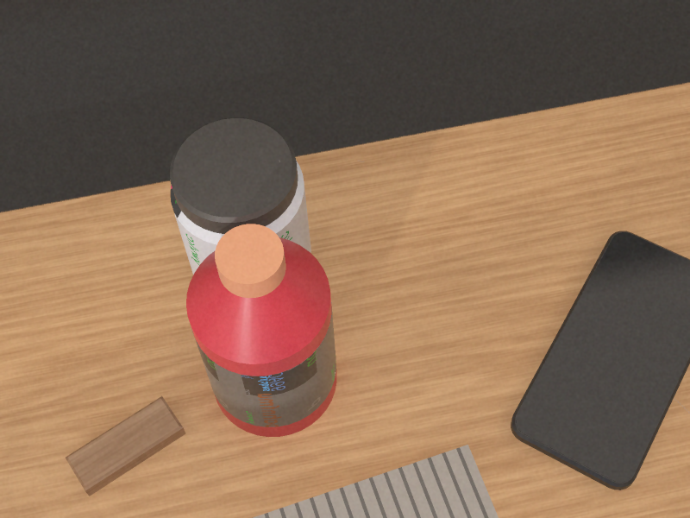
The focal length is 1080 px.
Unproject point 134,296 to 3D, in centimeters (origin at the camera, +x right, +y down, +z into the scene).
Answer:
(-12.0, 2.1, 61.2)

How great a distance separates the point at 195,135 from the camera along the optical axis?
21.61 inches

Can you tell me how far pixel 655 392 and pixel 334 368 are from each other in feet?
0.558

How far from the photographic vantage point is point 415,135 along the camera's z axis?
26.06 inches

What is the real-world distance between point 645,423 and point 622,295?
0.075 metres

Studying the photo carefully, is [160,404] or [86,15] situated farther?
[86,15]

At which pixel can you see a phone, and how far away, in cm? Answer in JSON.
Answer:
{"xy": [612, 363], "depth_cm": 57.6}

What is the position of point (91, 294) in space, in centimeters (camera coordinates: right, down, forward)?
(-14.4, 2.0, 61.3)

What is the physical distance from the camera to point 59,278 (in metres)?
0.619

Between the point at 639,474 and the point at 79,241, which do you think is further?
the point at 79,241

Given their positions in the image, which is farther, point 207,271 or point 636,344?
point 636,344

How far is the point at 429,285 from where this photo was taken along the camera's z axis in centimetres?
61.1

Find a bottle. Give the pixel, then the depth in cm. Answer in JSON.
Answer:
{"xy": [265, 331], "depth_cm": 48.0}

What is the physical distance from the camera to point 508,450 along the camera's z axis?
0.562 m

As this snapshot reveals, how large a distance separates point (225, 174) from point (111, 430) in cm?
14.7

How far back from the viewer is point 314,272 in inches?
19.67

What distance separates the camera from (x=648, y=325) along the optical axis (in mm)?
586

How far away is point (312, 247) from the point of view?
2.051 ft

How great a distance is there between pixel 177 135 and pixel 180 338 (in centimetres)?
23.7
